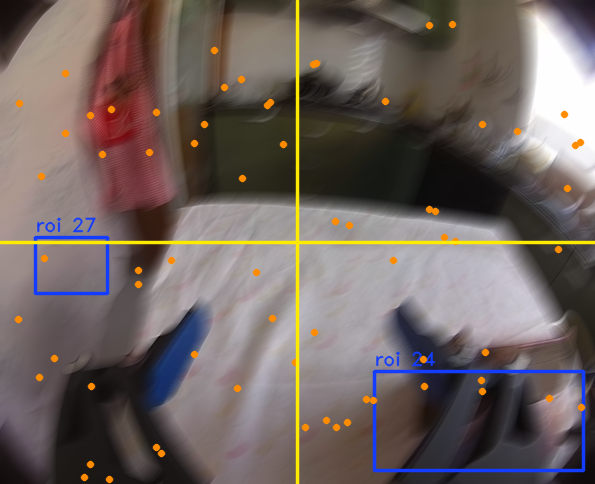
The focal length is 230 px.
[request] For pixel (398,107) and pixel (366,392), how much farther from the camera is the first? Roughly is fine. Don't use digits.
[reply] One thousand three hundred four millimetres.
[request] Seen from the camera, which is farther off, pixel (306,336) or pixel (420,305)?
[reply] Pixel (420,305).
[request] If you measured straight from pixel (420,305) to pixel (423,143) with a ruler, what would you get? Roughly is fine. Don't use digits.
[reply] One thousand three hundred twenty-three millimetres.
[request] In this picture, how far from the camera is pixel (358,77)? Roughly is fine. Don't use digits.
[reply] One thousand four hundred seventy-four millimetres.
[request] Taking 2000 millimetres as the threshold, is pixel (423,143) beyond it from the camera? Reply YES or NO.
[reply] NO.
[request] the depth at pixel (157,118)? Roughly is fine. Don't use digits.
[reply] Five hundred seventy-two millimetres.
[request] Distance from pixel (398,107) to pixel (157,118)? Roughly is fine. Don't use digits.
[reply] One thousand six hundred ninety-one millimetres.
